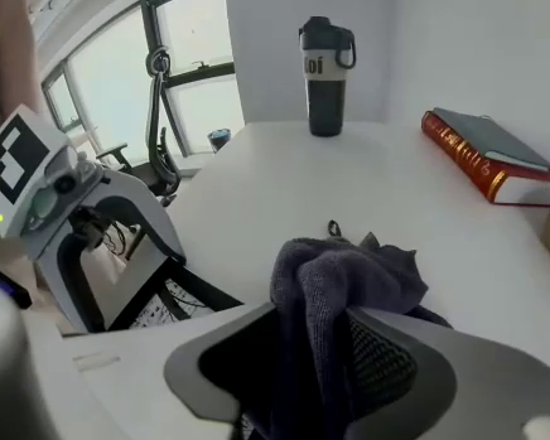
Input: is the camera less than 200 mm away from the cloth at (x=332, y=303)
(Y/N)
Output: Y
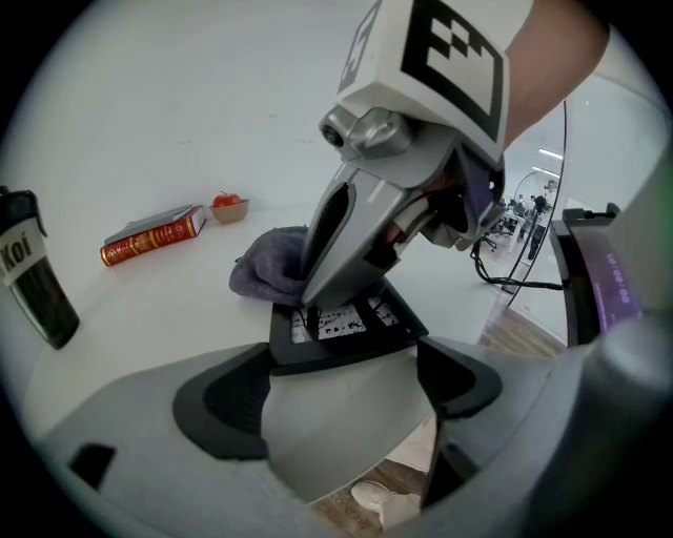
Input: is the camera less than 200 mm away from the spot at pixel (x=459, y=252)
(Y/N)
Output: N
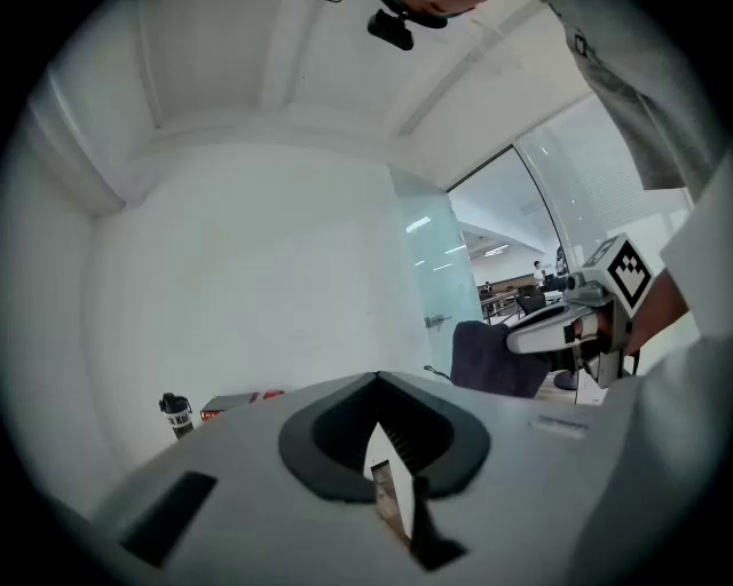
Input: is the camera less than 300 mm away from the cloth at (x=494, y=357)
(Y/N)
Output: Y
